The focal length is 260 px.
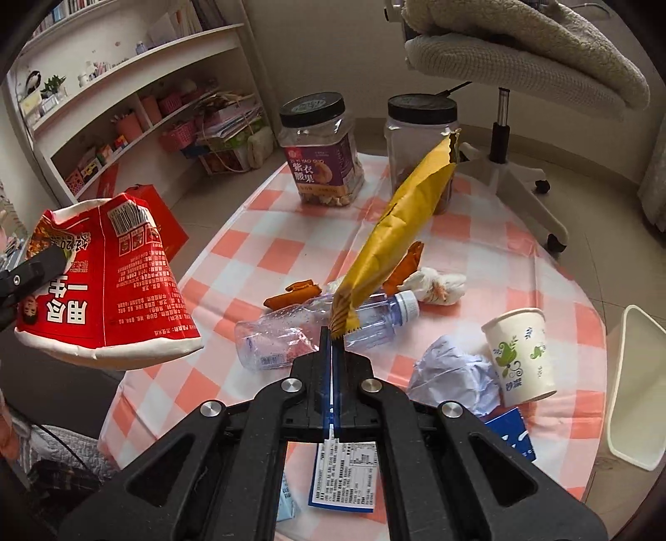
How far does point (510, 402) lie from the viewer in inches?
6.16

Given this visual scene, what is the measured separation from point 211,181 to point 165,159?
304mm

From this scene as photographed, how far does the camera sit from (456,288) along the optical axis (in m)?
0.25

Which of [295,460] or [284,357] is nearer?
[295,460]

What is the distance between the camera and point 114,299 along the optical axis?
0.311 ft

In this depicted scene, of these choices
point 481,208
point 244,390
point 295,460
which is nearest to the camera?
point 295,460

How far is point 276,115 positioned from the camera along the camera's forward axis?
110.1cm

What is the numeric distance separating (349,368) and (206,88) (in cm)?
143.6

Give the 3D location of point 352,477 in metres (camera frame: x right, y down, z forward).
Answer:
(0.016, 0.172, 0.164)

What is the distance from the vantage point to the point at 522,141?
81.4 centimetres

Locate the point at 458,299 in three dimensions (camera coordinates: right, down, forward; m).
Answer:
(0.135, 0.030, 0.251)

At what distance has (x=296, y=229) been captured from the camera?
390 millimetres

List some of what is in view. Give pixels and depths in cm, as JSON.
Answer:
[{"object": "checked tablecloth", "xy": [478, 232], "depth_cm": 31.1}]

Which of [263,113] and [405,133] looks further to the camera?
[263,113]

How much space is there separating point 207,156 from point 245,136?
290mm

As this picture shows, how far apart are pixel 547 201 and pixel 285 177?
0.88 meters

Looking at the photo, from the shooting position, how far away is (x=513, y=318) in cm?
18.3

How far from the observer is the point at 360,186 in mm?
413
